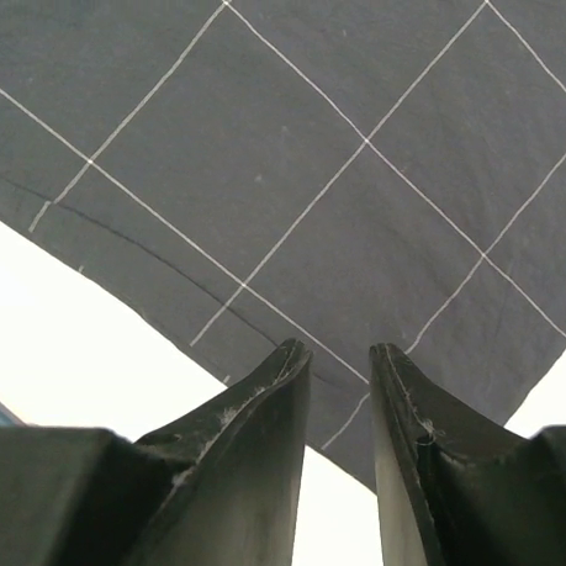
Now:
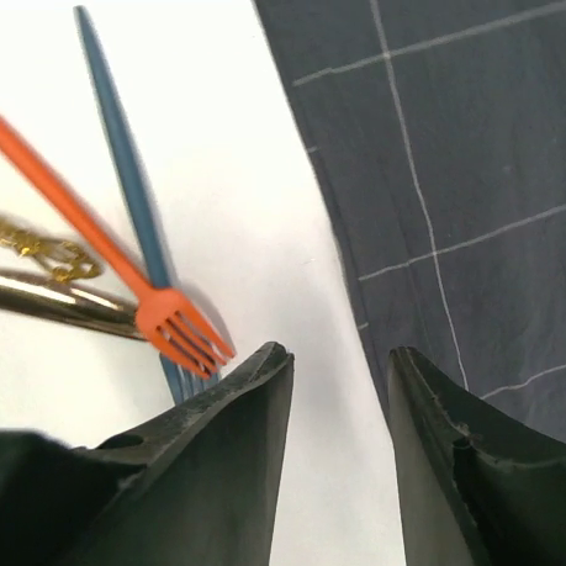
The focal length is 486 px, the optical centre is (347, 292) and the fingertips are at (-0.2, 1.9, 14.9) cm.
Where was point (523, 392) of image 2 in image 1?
[422, 351]
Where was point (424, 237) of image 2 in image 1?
[223, 277]
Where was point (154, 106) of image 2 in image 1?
out of view
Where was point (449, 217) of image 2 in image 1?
[233, 249]
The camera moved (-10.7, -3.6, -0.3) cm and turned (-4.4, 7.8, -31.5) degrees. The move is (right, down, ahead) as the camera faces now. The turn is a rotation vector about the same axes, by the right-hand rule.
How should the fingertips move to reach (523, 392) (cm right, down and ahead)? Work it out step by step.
Match in image 1: (422, 351)
Lens distortion: small
With the camera's turn undone = (422, 351) rotated by (4.4, -7.8, 31.5) degrees = (327, 327)
Parallax in x = 327 - 523 = -196 px
Pixels from centre = 327 - 347 = -20 px
Depth = (focal length * move right - pixels from centre * move ahead) / parallax = (486 * (-10.7) - (-20) * (-0.3)) / (-196) = (-5200.2 - 6) / (-196) = -5206.2 / (-196) = 26.6 cm
Right of the camera = (x - centre x) * depth / focal length = (523 - 347) * 26.6 / 486 = 9.6 cm
Down from the camera = (y - centre y) * depth / focal length = (392 - 292) * 26.6 / 486 = 5.5 cm
Offset = (right, down, depth) - fingertips = (9.6, 5.5, 26.6) - (-0.2, 1.9, 14.9) = (9.8, 3.6, 11.7) cm
Would the fingertips close on that exact spot? no
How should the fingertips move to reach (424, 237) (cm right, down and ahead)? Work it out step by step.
Match in image 1: (223, 277)
Lens distortion: small
With the camera's turn undone = (223, 277) rotated by (4.4, -7.8, 31.5) degrees = (190, 155)
Parallax in x = 190 - 424 = -234 px
Pixels from centre = 190 - 347 = -157 px
Depth = (focal length * move right - pixels from centre * move ahead) / parallax = (486 * (-10.7) - (-157) * (-0.3)) / (-234) = (-5200.2 - 47.1) / (-234) = -5247.3 / (-234) = 22.4 cm
Right of the camera = (x - centre x) * depth / focal length = (424 - 347) * 22.4 / 486 = 3.5 cm
Down from the camera = (y - centre y) * depth / focal length = (237 - 292) * 22.4 / 486 = -2.5 cm
Offset = (right, down, depth) - fingertips = (3.5, -2.5, 22.4) - (-0.2, 1.9, 14.9) = (3.7, -4.4, 7.5) cm
Would the fingertips close on that exact spot? no
